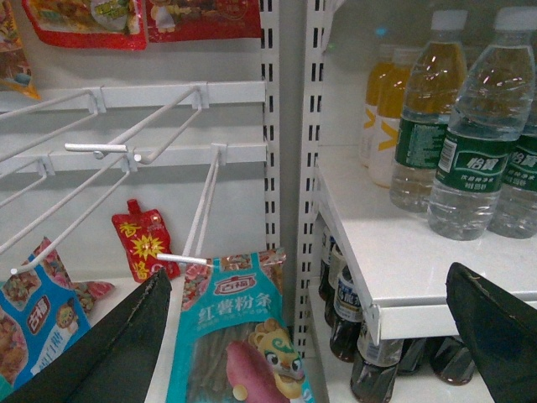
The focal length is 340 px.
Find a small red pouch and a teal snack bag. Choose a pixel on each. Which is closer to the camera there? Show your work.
Small red pouch: at (143, 232), depth ≈ 62.9 cm
Teal snack bag: at (236, 353), depth ≈ 47.1 cm
Compare the depths: 47.1 < 62.9
Closer: teal snack bag
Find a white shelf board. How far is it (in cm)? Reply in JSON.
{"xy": [399, 262], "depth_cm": 34.7}
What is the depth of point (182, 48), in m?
0.49
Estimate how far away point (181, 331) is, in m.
0.54
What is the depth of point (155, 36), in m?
0.45
